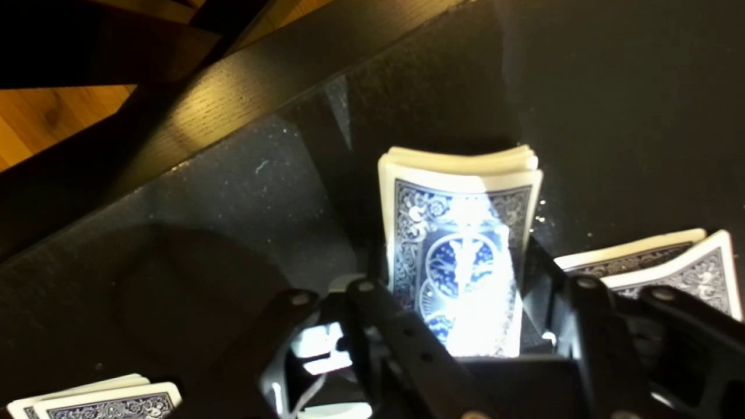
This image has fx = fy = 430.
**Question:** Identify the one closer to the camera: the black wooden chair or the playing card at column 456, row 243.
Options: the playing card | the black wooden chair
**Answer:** the playing card

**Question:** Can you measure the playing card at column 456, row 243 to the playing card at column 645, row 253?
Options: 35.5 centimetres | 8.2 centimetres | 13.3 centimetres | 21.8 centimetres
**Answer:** 8.2 centimetres

